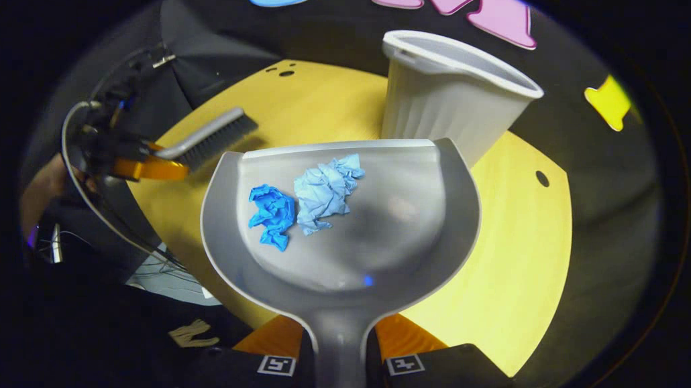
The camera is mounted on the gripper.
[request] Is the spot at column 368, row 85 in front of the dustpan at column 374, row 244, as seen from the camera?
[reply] nope
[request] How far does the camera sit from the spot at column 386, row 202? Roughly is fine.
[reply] 16 centimeters
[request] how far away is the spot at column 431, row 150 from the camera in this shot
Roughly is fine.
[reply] 17 centimeters
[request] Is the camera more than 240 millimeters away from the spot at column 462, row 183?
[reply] nope
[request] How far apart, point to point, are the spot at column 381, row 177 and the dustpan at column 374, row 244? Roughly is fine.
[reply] 6 centimeters
